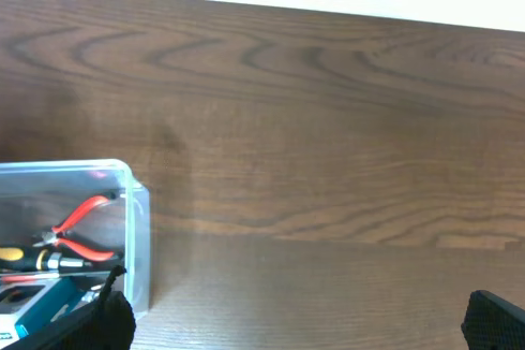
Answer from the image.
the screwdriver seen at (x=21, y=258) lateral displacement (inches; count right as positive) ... -12.5
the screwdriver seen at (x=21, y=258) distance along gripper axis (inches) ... 10.1
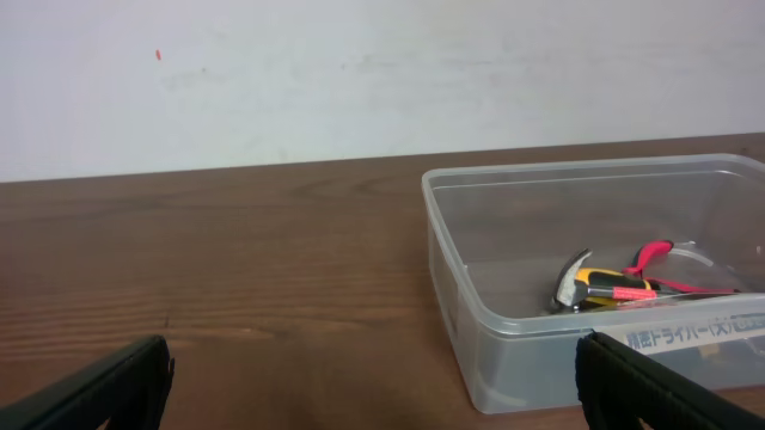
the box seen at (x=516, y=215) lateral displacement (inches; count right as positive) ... 4.9
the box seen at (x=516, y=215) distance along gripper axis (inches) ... 10.2
